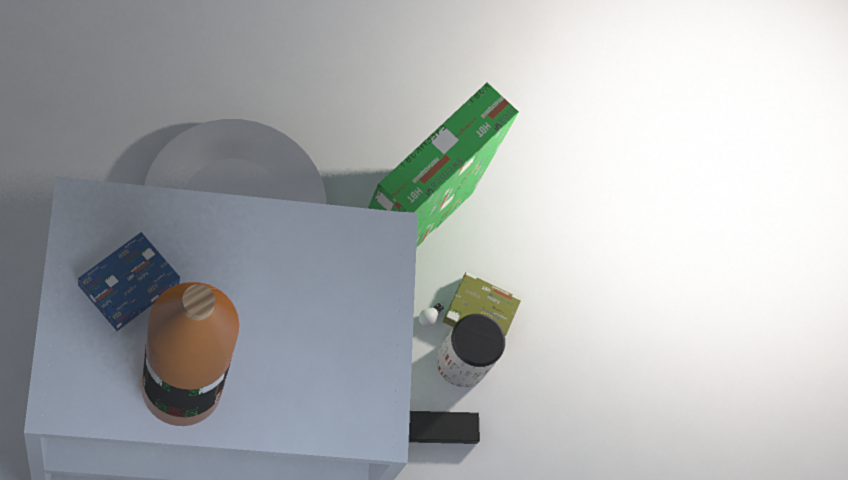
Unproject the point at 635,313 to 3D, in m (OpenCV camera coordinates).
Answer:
(0.302, 0.105, 2.376)

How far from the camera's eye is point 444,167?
2.081 metres

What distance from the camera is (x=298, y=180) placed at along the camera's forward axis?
92.02 inches

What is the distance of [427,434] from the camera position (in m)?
2.237

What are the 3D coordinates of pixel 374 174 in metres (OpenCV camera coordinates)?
(-0.071, -0.094, 2.375)

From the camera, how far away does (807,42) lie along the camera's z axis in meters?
2.588

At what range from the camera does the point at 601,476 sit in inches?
89.86

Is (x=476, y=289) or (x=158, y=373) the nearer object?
(x=158, y=373)

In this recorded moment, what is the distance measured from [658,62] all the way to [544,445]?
633mm

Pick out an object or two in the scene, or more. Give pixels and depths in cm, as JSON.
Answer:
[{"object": "bulb", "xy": [430, 315], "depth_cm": 229.1}]

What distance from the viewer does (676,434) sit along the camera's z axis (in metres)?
2.324

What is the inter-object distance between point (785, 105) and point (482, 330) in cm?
66.6

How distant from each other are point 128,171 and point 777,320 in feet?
3.128

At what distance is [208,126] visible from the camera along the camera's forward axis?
2332 mm

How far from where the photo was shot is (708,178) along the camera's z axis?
247.3 cm

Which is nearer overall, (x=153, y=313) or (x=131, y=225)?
(x=153, y=313)

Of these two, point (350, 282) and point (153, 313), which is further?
point (350, 282)

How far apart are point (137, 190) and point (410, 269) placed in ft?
1.067
